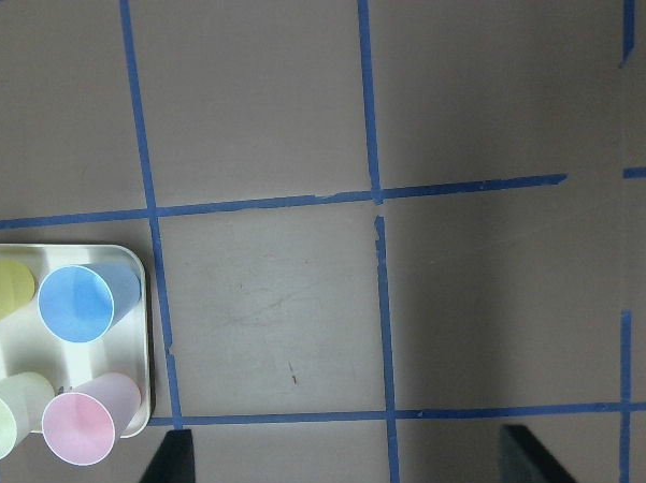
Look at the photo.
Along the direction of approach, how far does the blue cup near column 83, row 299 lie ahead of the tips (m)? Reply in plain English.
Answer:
0.362 m.
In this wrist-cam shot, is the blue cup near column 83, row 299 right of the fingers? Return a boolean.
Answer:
false
